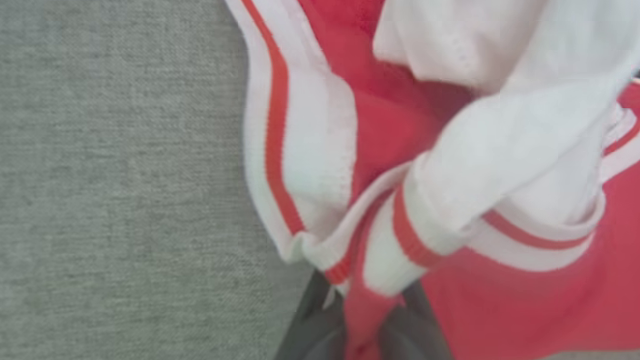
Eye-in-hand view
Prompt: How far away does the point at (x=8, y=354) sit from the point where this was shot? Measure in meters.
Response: 0.13 m

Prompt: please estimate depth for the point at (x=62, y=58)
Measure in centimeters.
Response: 14 cm

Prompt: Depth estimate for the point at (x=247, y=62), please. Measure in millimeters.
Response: 149 mm

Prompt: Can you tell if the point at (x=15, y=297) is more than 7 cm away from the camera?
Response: yes

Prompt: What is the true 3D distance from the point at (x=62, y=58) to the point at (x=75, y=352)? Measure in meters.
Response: 0.08 m

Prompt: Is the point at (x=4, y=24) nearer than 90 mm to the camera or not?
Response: no

